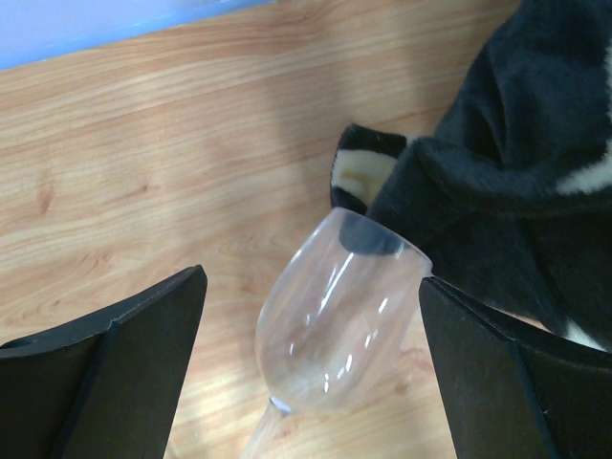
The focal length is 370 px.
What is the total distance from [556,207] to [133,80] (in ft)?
0.769

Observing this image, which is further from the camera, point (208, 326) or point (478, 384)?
point (208, 326)

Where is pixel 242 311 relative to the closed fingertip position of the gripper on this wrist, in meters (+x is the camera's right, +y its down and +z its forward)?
(-0.041, 0.028, 0.074)

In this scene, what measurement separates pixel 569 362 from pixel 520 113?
4.17 inches

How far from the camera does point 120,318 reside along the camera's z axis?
0.090 meters

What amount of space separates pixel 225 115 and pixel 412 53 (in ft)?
0.407

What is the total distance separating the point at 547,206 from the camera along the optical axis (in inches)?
3.78

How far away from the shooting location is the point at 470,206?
0.125 metres

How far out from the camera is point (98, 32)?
22.9cm

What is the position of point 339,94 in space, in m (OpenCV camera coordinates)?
(0.017, -0.086, 0.232)

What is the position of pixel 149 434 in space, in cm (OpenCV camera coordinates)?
(-4.5, 5.6, 10.3)

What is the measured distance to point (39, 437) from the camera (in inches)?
2.57

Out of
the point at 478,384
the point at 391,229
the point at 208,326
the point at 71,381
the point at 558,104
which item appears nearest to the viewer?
the point at 71,381

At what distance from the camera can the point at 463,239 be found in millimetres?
172

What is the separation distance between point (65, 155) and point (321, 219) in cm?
16.0

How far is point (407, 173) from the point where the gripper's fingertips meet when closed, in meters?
0.059

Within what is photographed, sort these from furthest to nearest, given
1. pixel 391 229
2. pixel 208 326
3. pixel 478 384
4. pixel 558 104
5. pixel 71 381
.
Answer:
pixel 208 326, pixel 391 229, pixel 558 104, pixel 478 384, pixel 71 381

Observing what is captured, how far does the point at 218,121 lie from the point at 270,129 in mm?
32

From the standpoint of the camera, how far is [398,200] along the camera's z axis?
6.35 inches

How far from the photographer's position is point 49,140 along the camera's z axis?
0.735 ft

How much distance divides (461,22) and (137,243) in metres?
0.246

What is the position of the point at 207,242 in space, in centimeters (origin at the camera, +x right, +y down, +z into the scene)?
(-6.2, 0.6, 22.5)

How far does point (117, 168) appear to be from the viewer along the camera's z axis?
0.737ft

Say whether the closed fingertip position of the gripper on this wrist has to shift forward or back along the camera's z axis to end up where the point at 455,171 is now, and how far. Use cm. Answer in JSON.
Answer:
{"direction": "back", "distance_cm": 2.2}

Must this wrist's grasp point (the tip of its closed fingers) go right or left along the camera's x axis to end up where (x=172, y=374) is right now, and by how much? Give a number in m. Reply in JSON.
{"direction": "left", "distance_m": 0.044}

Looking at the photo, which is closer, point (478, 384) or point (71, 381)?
point (71, 381)
